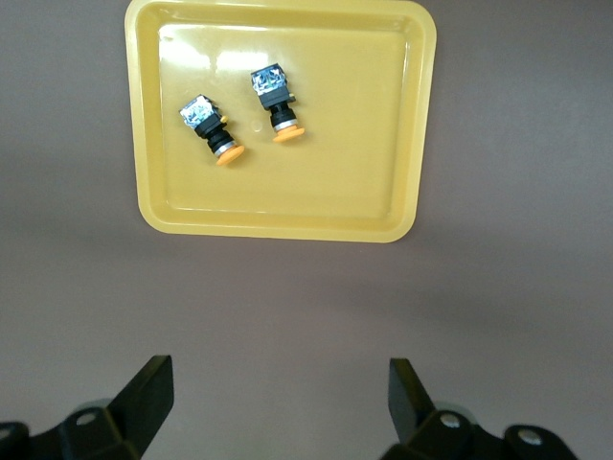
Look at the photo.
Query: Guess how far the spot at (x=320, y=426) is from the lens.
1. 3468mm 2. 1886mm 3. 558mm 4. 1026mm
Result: 3. 558mm
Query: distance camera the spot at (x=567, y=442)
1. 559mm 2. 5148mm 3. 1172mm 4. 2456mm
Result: 1. 559mm
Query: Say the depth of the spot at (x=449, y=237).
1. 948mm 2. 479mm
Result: 2. 479mm
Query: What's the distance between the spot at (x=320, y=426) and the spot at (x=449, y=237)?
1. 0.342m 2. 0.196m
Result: 1. 0.342m
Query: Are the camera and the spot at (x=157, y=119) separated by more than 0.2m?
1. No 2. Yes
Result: 2. Yes
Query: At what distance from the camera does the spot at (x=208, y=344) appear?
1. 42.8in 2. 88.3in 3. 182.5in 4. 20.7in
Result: 4. 20.7in
